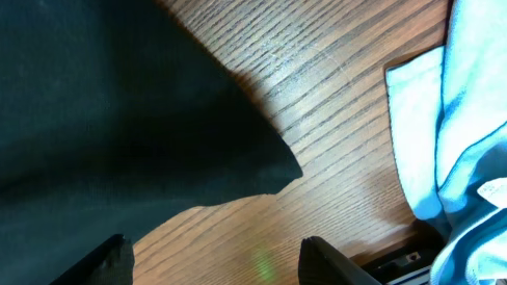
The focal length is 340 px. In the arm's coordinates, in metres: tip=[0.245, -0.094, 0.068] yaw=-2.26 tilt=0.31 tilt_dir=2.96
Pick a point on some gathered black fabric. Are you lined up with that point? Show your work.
Gathered black fabric: at (74, 126)
Where the gripper would land: (190, 100)
Error right in the picture ≈ -0.053 m
Error up in the picture ≈ -0.008 m
Picture right, in the arm's axes = (cos(yaw), sin(yaw)) = (cos(-2.26), sin(-2.26)) = (-0.636, -0.772)
Picture up, in the arm's axes = (-sin(yaw), cos(yaw)) = (0.772, -0.636)
Move = error right × picture right + error up × picture up = -0.053 × (-0.636, -0.772) + (-0.008) × (0.772, -0.636) = (0.028, 0.046) m
Goal = tip + move = (0.245, -0.094) + (0.028, 0.046) = (0.273, -0.048) m
Distance to move = √(0.028² + 0.046²) = 0.054 m
Lined up (within 0.02 m)? 0.054 ≥ 0.02, so no
